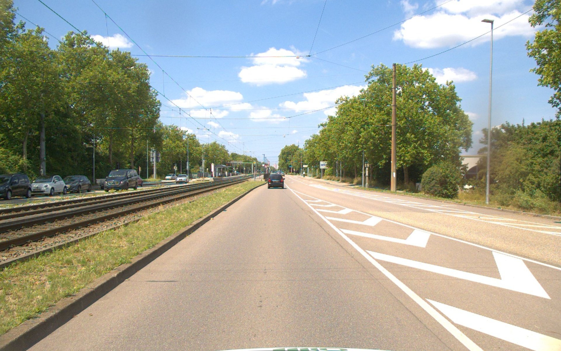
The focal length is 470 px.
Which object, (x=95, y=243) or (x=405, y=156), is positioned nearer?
(x=95, y=243)

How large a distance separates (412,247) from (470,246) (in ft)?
5.06

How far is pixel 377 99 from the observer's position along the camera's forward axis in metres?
55.8

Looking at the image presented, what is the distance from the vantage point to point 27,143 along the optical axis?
44.5 metres

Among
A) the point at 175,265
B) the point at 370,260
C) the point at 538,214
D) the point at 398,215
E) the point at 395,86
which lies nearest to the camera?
the point at 175,265

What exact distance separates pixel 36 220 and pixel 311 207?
1220 centimetres

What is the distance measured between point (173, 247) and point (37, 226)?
586 cm

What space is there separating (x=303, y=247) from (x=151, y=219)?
19.6 ft

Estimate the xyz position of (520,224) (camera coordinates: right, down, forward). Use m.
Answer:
(8.46, 1.76, 16.94)

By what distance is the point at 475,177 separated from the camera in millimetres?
45893

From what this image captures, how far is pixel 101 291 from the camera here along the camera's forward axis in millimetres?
5862

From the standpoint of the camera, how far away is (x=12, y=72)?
4300 centimetres

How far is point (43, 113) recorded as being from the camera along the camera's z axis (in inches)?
1681

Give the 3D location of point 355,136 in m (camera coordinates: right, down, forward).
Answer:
(8.35, -4.13, 56.18)

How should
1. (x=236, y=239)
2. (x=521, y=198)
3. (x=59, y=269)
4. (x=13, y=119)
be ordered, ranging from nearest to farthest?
(x=59, y=269)
(x=236, y=239)
(x=521, y=198)
(x=13, y=119)

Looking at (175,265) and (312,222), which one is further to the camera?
(312,222)

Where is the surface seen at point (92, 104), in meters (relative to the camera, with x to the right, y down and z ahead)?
(-23.56, -7.92, 57.81)

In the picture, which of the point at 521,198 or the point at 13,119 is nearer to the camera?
the point at 521,198

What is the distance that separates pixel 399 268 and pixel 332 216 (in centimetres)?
1001

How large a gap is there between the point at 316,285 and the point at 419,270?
7.10ft

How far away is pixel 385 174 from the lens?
204ft

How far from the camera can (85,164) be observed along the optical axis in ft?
205

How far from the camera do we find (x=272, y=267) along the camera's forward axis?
25.7ft
